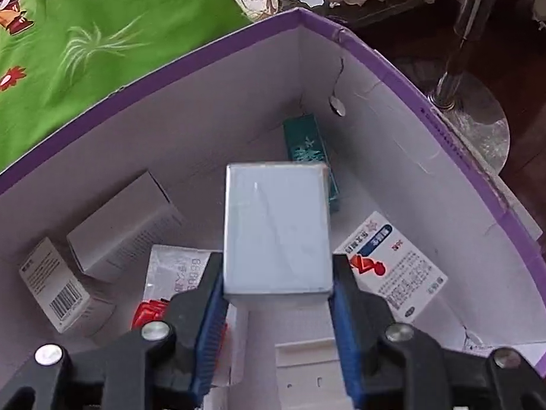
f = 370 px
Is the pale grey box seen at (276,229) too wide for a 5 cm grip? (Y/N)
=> N
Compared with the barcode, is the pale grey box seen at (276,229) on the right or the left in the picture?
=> right
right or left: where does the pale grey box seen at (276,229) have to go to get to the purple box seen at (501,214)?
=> right
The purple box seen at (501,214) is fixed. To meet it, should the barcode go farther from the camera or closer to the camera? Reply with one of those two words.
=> closer
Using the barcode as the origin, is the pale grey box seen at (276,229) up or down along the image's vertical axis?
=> up
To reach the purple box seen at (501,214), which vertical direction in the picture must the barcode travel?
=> up
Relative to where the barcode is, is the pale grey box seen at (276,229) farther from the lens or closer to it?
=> closer
